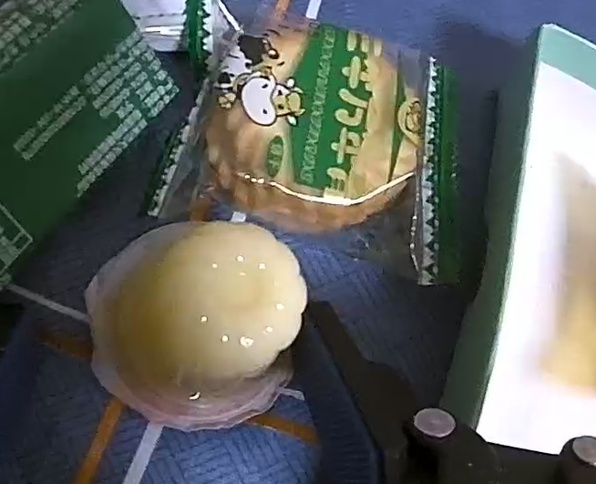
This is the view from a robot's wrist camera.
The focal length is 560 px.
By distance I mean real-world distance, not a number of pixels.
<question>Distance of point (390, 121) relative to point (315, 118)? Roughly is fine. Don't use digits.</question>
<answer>two centimetres</answer>
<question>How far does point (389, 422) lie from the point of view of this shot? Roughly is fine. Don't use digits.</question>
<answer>eight centimetres</answer>
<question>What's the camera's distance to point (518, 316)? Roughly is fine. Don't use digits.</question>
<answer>fourteen centimetres</answer>
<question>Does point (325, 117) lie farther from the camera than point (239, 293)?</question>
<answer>yes</answer>
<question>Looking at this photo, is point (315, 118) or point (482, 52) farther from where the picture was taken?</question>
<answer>point (482, 52)</answer>
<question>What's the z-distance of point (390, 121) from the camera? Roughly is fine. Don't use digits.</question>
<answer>thirteen centimetres</answer>
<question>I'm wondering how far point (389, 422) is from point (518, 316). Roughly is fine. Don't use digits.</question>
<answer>seven centimetres</answer>
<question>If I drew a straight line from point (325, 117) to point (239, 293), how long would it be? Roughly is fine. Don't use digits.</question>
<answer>five centimetres</answer>
